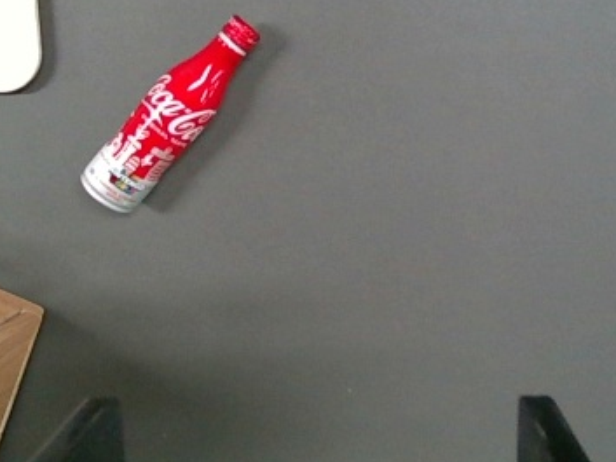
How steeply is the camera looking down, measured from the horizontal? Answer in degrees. 76 degrees.
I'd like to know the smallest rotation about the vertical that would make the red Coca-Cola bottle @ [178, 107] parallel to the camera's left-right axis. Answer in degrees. 48 degrees.
